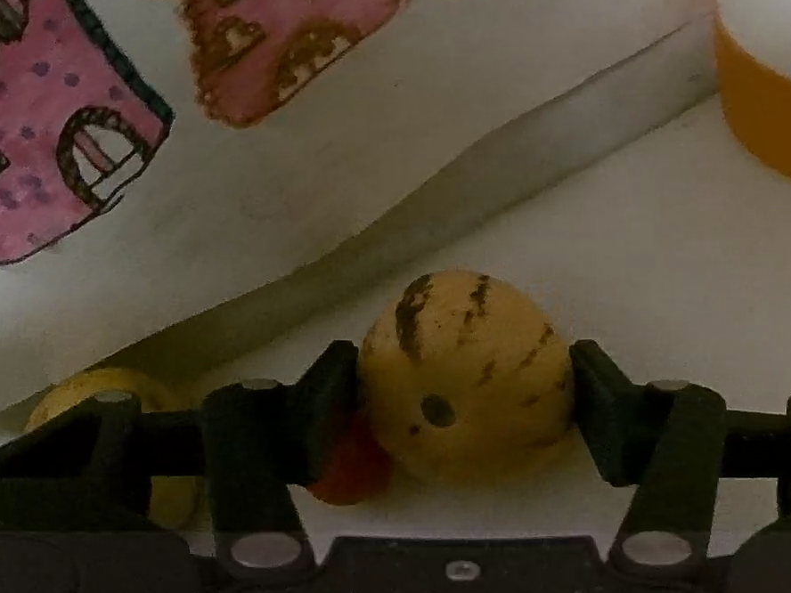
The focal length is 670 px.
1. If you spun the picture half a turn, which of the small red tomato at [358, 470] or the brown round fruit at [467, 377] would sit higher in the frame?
the small red tomato
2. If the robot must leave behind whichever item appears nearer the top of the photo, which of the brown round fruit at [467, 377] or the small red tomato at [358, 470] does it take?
the small red tomato
